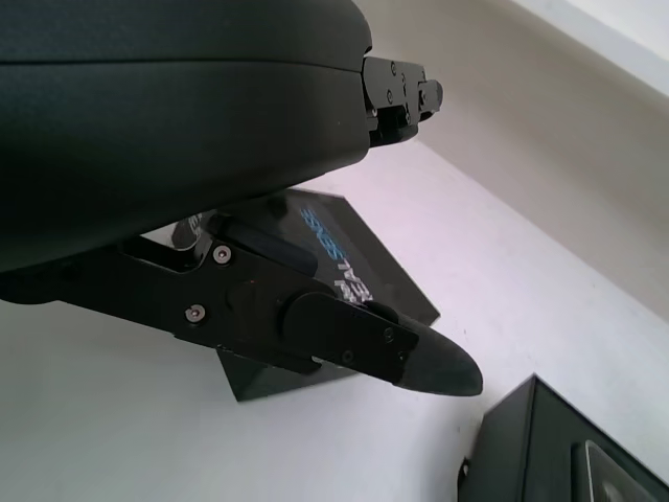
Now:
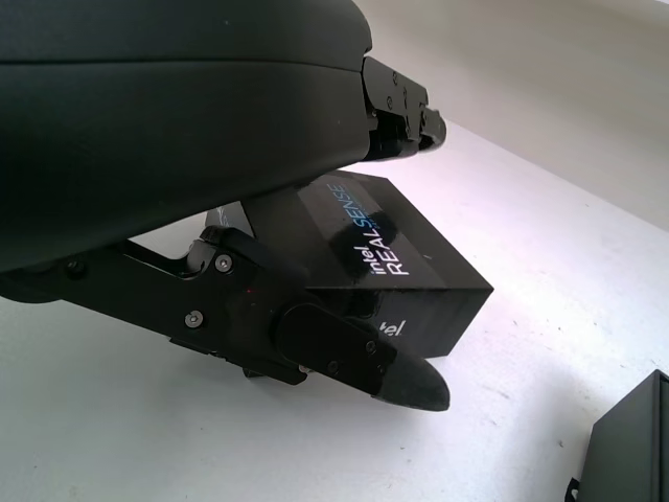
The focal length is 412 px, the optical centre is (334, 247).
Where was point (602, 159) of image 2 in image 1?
[506, 175]
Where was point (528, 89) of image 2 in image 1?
[452, 104]
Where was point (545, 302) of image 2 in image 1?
[453, 306]
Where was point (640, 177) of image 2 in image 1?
[534, 194]
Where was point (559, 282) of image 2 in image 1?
[465, 288]
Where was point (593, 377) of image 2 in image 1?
[486, 371]
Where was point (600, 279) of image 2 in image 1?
[497, 285]
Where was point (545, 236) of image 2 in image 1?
[456, 245]
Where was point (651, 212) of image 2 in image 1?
[539, 225]
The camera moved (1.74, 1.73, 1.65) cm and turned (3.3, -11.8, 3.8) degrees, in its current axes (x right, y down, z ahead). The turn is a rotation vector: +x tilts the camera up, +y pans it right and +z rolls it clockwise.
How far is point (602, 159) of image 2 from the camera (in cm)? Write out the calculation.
Same point in image 1: (506, 175)
Lens distortion: small
With the camera's turn undone = (506, 175) rotated by (-3.3, 11.8, -3.8) degrees = (609, 177)
Parallax in y = 177 - 159 = 18 px
Pixels from centre = 177 - 247 = -70 px
Depth = (focal length × move down - pixels from centre × move ahead) / parallax = (412 × 1.73 - (-70) × 1.65) / 18 = (712.76 - (-115.5)) / 18 = 828.26 / 18 = 46.0 cm
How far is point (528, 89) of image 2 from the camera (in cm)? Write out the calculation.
Same point in image 1: (452, 104)
Lens distortion: small
With the camera's turn undone = (452, 104) rotated by (-3.3, 11.8, -3.8) degrees = (538, 109)
Parallax in y = 109 - 89 = 20 px
Pixels from centre = 109 - 247 = -138 px
Depth = (focal length × move down - pixels from centre × move ahead) / parallax = (412 × 1.73 - (-138) × 1.65) / 20 = (712.76 - (-227.7)) / 20 = 940.46 / 20 = 47.0 cm
